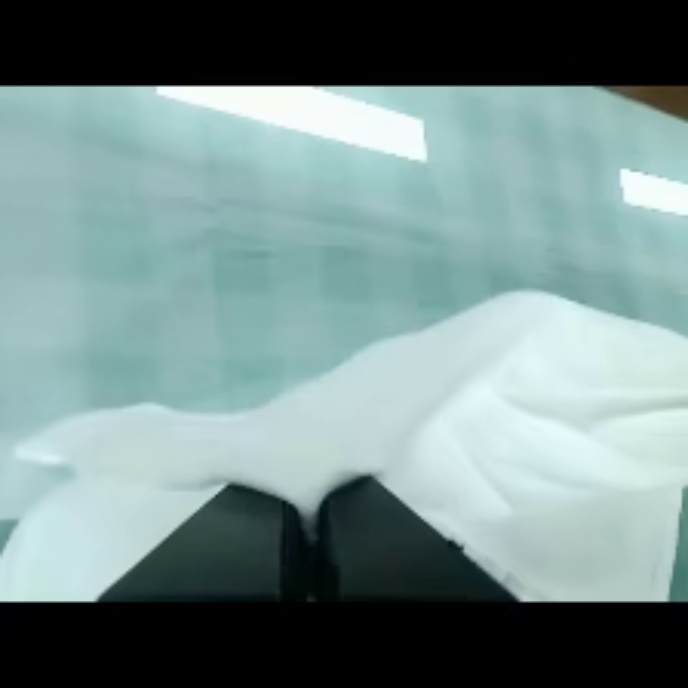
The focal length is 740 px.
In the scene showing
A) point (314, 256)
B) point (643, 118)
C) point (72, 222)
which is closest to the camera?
point (72, 222)

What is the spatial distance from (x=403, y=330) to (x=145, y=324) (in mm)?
184

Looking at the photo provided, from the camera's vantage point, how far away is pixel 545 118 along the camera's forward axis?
666 millimetres

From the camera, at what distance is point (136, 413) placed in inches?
15.10

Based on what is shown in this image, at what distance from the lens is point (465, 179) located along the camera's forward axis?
1.925ft

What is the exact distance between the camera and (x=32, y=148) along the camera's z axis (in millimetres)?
396

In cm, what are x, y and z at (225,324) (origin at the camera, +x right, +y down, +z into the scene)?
(-5.5, -1.9, 42.8)

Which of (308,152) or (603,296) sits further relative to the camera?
(603,296)

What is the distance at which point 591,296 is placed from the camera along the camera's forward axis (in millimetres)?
637

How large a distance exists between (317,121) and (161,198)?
14.4cm

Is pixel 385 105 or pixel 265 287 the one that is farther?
pixel 385 105

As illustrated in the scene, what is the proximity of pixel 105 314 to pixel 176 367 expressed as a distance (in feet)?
0.152

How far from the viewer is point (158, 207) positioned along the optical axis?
42.6 cm

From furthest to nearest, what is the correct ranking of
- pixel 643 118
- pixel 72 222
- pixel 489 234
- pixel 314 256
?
pixel 643 118, pixel 489 234, pixel 314 256, pixel 72 222

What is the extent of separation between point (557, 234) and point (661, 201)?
0.605 ft

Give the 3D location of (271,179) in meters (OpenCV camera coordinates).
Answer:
(-0.032, -0.115, 0.479)

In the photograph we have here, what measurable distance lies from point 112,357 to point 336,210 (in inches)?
7.72

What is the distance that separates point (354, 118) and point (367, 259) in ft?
0.368

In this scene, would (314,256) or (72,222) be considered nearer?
(72,222)

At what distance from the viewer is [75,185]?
0.402m

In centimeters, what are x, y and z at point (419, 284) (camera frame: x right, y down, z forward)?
(7.0, -5.1, 52.6)

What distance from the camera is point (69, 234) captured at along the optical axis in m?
0.391

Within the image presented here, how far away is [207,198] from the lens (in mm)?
447
